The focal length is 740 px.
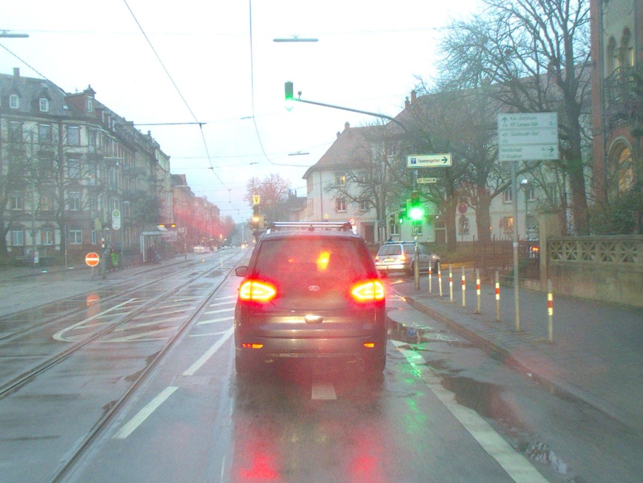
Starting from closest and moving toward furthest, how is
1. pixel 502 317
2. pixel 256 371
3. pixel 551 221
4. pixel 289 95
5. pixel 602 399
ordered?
pixel 602 399, pixel 256 371, pixel 502 317, pixel 551 221, pixel 289 95

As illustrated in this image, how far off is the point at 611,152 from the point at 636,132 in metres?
12.9

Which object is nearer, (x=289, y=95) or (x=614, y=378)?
(x=614, y=378)

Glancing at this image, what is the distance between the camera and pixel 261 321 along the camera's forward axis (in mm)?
8043

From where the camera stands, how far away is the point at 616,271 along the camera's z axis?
1552 cm

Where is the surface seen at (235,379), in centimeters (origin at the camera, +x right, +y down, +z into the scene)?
(-94, 144, 810)

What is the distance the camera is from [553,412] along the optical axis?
6.91 m

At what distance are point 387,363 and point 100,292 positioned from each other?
29.5m

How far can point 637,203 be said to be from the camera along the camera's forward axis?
2061 cm

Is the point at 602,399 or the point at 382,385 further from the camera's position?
the point at 382,385

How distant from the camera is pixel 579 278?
1736cm

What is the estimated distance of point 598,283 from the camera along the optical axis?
16.4 metres

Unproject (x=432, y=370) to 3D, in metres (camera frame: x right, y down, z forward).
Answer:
(1.39, 1.54, 9.20)

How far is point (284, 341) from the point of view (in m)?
8.03

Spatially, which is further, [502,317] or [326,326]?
[502,317]

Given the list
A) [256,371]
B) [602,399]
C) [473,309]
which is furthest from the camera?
[473,309]

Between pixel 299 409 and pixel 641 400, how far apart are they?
3.44 m

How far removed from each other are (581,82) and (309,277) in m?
29.5

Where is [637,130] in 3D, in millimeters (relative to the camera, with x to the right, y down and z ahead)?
(5183, -1735, 11981)

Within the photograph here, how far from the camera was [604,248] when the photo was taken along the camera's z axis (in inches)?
637

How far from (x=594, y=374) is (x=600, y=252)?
27.3 ft

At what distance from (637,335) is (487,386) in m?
3.56

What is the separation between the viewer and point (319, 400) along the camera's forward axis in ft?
26.0
